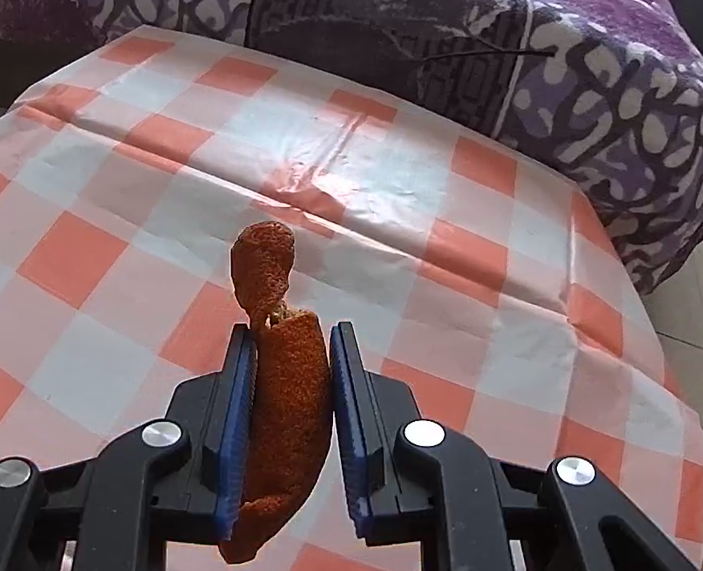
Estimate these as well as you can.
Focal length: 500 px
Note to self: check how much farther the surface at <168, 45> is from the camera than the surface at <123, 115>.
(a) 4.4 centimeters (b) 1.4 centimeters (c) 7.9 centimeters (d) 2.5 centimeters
c
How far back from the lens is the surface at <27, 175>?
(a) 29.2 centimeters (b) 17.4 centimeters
a
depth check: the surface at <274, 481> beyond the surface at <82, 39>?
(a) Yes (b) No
b
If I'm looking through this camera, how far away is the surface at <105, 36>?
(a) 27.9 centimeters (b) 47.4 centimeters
b
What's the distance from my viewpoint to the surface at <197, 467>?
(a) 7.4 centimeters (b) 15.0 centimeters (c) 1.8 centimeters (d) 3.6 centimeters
a
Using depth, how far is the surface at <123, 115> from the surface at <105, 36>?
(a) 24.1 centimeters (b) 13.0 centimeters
a
